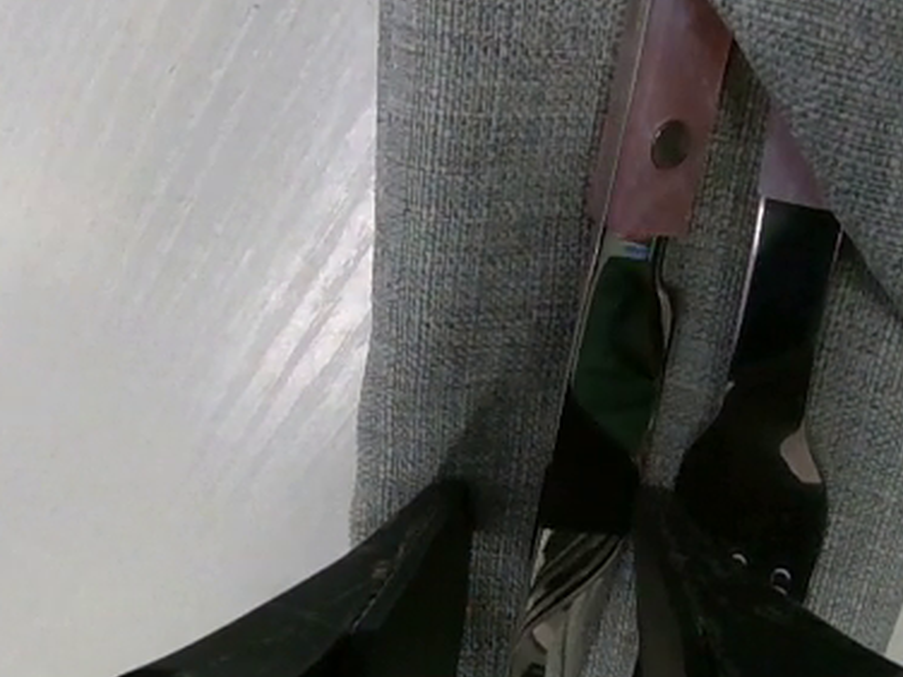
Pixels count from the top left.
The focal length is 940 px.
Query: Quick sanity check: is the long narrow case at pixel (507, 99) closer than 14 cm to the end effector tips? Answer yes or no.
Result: Yes.
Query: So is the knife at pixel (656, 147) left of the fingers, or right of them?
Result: Right.
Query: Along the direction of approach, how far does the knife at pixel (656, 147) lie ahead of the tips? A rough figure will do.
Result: 2 cm.
